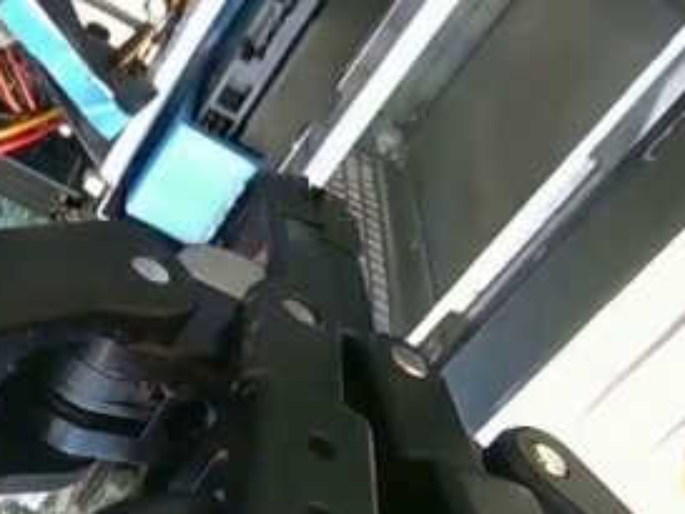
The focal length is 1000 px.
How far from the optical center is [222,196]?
0.221m

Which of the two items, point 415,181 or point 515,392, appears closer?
point 515,392

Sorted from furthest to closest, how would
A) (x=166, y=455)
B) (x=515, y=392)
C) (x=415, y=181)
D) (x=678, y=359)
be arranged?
(x=678, y=359) > (x=415, y=181) > (x=515, y=392) > (x=166, y=455)

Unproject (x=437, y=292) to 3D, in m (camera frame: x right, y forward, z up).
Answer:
(0.027, 0.294, -0.010)

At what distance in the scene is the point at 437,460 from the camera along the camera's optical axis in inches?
4.16

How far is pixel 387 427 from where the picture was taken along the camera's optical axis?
0.114m

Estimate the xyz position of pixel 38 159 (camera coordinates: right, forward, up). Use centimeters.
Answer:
(-10.8, 34.7, 3.5)

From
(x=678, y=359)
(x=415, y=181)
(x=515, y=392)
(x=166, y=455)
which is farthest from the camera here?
(x=678, y=359)

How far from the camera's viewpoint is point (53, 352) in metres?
0.106

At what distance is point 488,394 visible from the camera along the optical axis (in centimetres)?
23.1

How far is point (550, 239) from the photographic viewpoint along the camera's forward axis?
0.213 meters

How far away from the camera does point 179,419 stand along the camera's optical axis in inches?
4.32

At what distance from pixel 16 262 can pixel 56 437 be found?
0.78 inches

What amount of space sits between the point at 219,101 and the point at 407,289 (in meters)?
0.108

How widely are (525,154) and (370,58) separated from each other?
0.266ft

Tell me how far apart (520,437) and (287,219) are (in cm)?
5.2

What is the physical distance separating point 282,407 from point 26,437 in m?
0.030

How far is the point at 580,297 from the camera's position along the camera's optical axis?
0.716 ft

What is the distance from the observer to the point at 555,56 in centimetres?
28.9

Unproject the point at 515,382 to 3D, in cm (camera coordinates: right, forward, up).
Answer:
(3.8, 22.9, -2.8)
